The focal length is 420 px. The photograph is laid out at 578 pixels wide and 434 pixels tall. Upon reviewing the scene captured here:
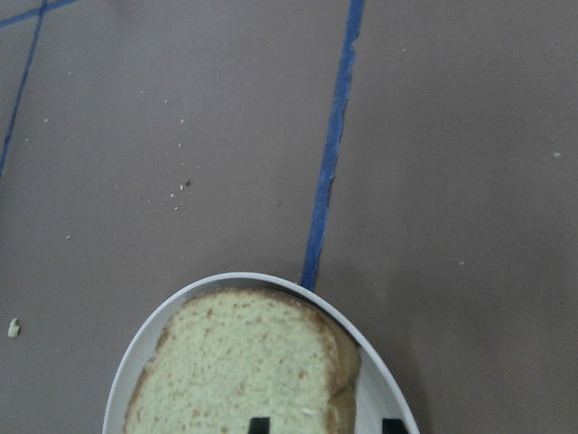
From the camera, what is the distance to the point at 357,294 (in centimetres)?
22.1

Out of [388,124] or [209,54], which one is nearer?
[388,124]

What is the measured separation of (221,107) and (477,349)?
0.222 meters

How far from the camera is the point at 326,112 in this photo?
0.253 metres

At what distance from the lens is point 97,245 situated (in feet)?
1.123

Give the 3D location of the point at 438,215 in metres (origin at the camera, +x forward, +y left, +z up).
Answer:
(0.208, -0.074, 0.000)

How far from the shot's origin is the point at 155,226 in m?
0.311

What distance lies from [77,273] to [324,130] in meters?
0.243

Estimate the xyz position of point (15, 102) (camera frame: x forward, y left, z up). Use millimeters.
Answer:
(468, 309, 127)

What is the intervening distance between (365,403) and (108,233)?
9.54 inches

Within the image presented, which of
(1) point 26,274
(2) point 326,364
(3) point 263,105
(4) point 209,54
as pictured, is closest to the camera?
(2) point 326,364

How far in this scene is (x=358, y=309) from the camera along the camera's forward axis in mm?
219

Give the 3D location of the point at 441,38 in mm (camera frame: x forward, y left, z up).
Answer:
(225, -81, 95)

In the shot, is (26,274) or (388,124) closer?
(388,124)

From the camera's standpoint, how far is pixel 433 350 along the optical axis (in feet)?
0.646

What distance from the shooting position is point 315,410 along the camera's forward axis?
0.174m

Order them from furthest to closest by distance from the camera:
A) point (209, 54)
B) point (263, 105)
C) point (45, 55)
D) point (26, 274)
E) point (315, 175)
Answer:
point (45, 55) → point (26, 274) → point (209, 54) → point (263, 105) → point (315, 175)

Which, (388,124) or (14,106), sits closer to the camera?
(388,124)

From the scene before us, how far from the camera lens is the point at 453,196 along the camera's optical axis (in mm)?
206

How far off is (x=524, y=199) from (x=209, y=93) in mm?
220

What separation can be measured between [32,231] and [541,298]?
0.418 m

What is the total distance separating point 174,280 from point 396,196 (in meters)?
0.163

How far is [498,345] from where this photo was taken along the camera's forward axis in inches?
7.24
